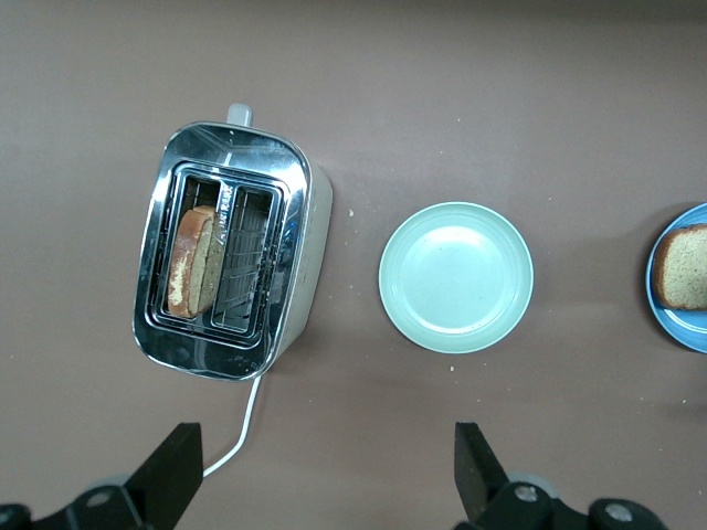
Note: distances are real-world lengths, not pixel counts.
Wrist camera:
Measure the straight-line distance from point (117, 454) to point (209, 383). Round it.
roughly 18 centimeters
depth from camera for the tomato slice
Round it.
I don't see any tomato slice in this image.
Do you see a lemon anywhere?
no
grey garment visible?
no
Can you tell how far point (213, 435) is from the camera? Round it.
Approximately 62 centimeters.
In this picture, how far from the camera is the toaster? Round it.
The toaster sits about 43 centimeters away.
